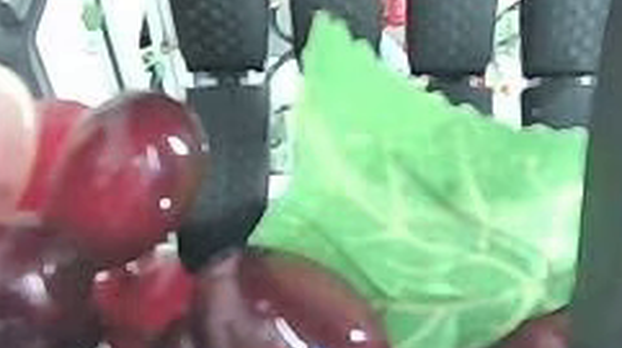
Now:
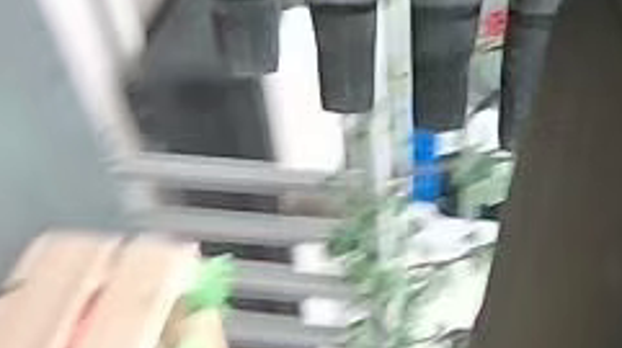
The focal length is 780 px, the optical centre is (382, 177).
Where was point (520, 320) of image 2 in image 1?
on the gripper
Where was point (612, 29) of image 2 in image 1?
on the gripper
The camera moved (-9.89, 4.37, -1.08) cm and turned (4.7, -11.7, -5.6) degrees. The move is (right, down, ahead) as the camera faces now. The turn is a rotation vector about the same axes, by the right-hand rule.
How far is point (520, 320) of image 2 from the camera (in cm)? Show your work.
Same point in image 1: it moves with the camera, so can't triangulate
Depth by eye ≈ 8.2 cm
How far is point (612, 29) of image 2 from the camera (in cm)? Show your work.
Same point in image 1: it moves with the camera, so can't triangulate
Depth by eye ≈ 6.6 cm
